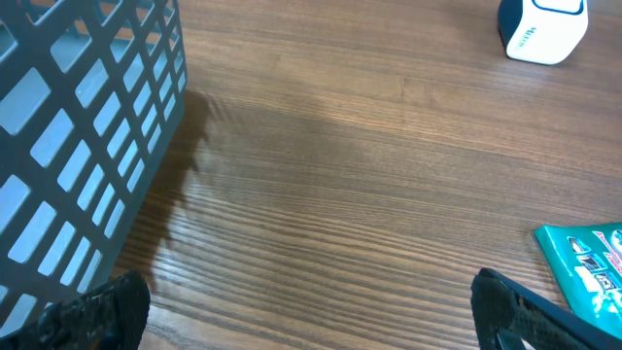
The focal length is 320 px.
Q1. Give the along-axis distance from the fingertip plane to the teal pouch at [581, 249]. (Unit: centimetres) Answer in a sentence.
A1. For the fingertips to be even with the teal pouch at [581, 249], the arm must advance 15.2 centimetres.

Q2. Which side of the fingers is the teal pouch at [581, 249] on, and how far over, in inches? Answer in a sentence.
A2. The left/right displacement of the teal pouch at [581, 249] relative to the tool tip is 9.5 inches right.

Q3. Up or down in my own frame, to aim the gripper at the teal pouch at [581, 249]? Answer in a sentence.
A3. In the tool frame, pointing straight at the teal pouch at [581, 249] requires the gripper to move down.

